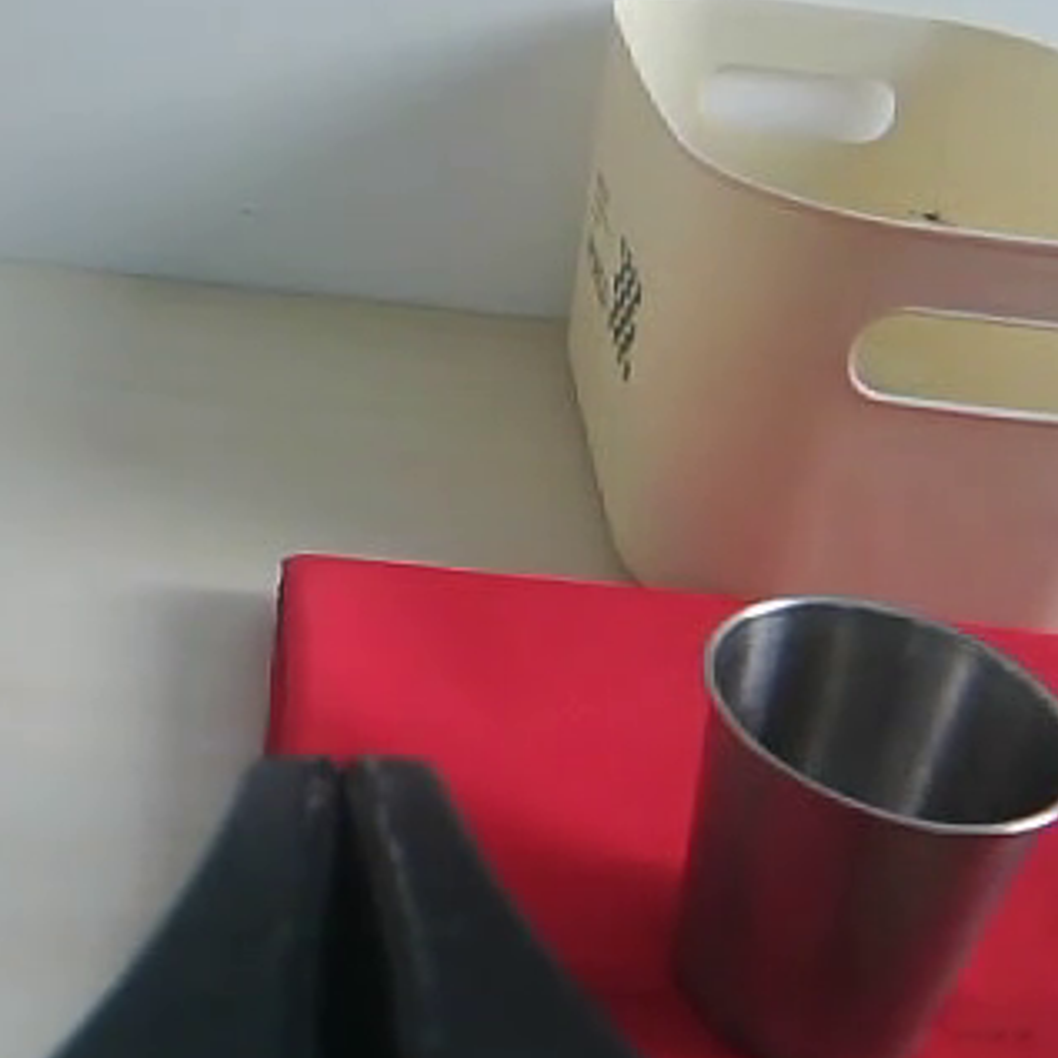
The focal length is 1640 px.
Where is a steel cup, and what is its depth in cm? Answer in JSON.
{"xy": [879, 836], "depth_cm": 30.5}
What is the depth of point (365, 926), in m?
0.094
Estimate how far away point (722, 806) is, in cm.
33.2
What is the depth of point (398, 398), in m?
0.616
